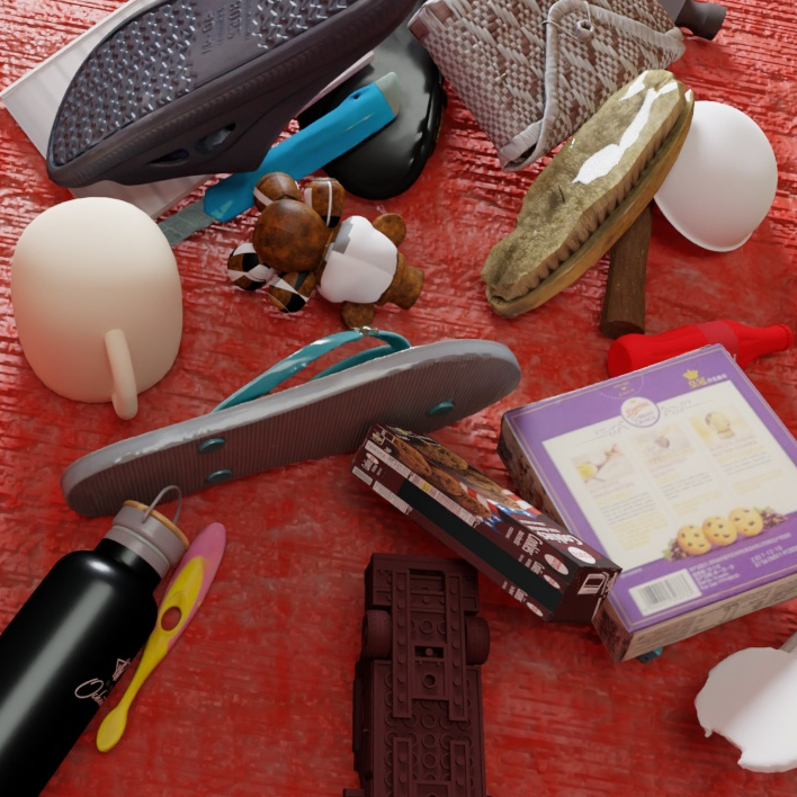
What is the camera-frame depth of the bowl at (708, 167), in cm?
69.5
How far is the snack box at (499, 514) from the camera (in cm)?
54.4
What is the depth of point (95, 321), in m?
0.533
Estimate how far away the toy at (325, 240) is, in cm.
64.0
